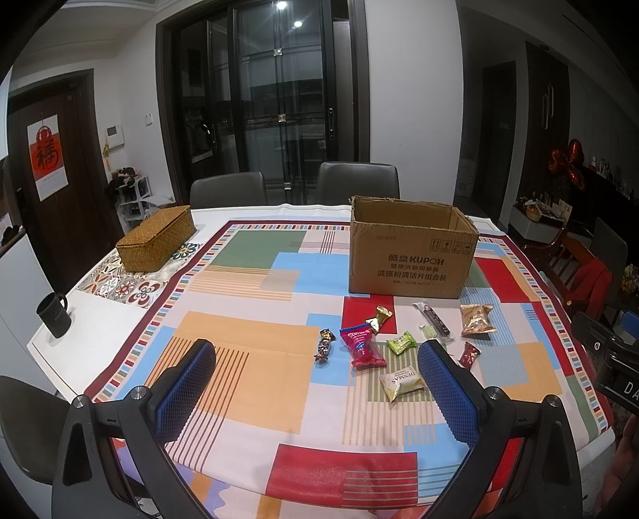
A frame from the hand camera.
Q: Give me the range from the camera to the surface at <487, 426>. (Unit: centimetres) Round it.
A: 5 cm.
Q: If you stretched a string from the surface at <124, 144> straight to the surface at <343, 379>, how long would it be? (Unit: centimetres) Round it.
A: 253 cm.
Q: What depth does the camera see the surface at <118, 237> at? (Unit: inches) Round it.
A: 67 in.
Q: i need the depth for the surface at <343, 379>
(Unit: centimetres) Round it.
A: 33 cm.
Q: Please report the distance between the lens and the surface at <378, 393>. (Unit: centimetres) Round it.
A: 31 cm.
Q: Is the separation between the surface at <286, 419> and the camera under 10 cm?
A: No.
